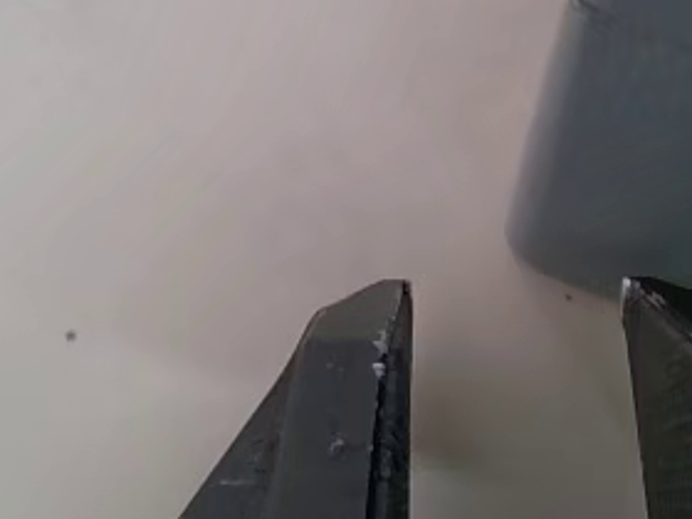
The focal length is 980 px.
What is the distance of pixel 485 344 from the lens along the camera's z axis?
106 millimetres

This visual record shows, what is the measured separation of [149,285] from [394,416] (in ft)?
0.154

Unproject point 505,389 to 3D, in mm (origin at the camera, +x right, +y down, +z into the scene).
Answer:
(17, 14, 104)

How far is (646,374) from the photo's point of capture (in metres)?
0.089

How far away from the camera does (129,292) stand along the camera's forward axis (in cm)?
11.0

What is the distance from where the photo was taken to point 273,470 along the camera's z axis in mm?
69

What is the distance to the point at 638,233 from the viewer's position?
0.312 ft

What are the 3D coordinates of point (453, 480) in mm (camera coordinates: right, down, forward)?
(11, 22, 98)

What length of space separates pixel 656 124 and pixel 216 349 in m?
0.052

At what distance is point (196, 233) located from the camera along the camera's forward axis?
0.371ft

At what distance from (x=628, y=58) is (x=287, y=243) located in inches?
1.91

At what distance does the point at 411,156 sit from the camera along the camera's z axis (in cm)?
11.8

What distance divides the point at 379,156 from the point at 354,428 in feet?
0.177

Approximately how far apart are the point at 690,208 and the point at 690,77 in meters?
0.017

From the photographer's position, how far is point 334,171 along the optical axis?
0.383 ft

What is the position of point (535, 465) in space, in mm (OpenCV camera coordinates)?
(19, 21, 99)

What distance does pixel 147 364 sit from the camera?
0.106 meters
